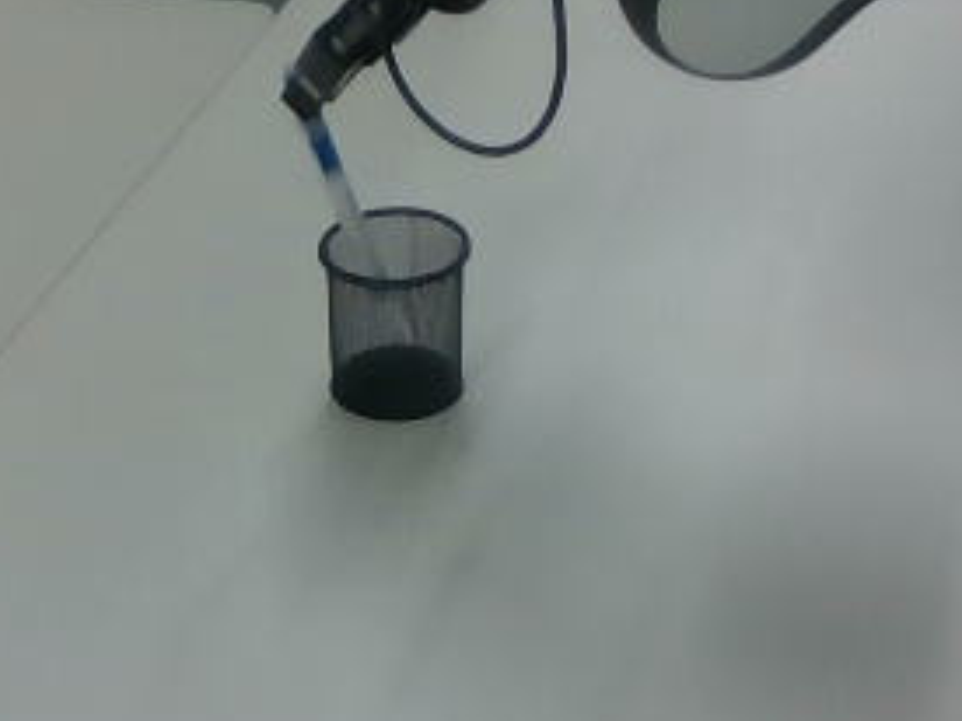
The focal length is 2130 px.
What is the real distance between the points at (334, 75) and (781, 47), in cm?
26.2
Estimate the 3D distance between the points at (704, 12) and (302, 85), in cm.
29.7
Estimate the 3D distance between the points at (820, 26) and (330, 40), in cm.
26.6
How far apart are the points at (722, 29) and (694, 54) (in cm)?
2.0
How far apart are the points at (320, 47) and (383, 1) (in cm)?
4.0
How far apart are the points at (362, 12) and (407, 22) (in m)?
0.03
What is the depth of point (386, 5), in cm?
111.9
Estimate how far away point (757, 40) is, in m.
0.96
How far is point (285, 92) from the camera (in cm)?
121.7
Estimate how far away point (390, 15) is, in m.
1.12
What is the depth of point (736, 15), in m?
0.95
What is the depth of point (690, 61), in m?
0.98
